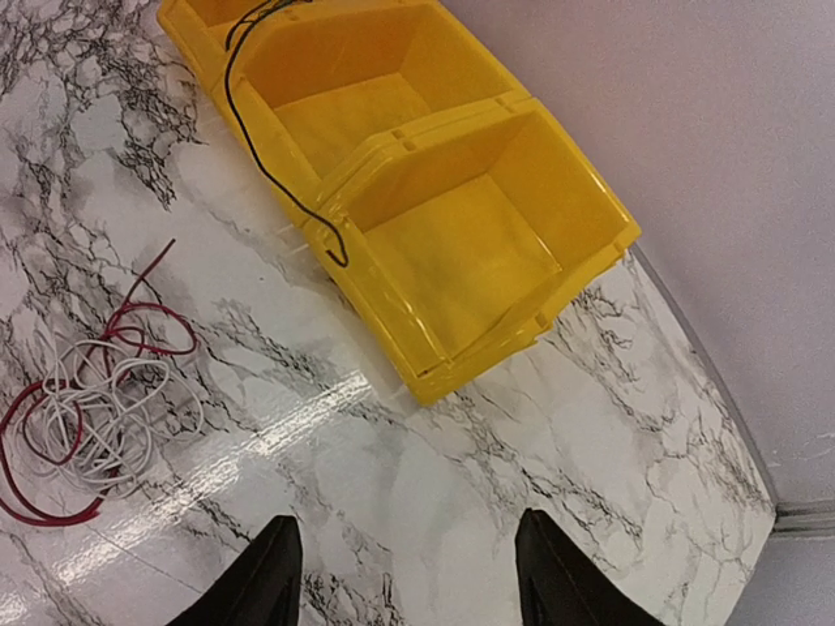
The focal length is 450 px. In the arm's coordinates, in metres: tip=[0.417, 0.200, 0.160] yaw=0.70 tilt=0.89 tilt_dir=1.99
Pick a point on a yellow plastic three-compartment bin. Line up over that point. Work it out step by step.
Yellow plastic three-compartment bin: at (474, 218)
Spot straight below the gripper: (318, 506)
Gap right in the image ≈ 0.100 m
Gap up in the image ≈ 0.195 m
Image right, in the arm's axes = (cos(yaw), sin(yaw)) = (cos(0.70), sin(0.70)) = (0.765, 0.644)
Image up, in the arm's axes = (-sin(yaw), cos(yaw)) = (-0.644, 0.765)
Move = gap right * image right + gap up * image up = 0.100 * (0.765, 0.644) + 0.195 * (-0.644, 0.765) = (-0.049, 0.214) m
New position = tip + move = (0.417, 0.200) + (-0.049, 0.214) = (0.368, 0.414) m
Length of the move = sqrt((-0.049)^2 + 0.214^2) = 0.220 m
Lined up before moving (within 0.02 m)? 0.220 >= 0.02, so no
